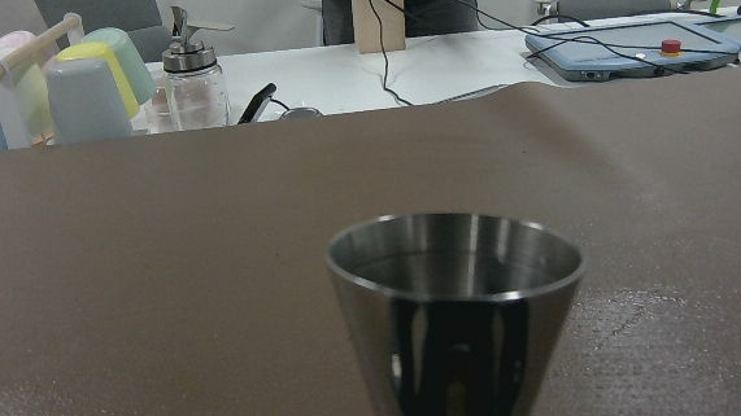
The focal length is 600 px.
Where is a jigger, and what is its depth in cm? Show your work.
Location: (444, 366)
Opposite edges: (349, 328), (559, 328)
Size in the image = 559 − 349 = 210 px
Physical size ≈ 6.1 cm
Distance from the camera = focal length × physical size ÷ size in the image = 600 × 6.1 ÷ 210 = 17.4 cm
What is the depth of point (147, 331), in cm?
31.3
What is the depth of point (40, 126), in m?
0.62
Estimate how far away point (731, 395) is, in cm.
25.5
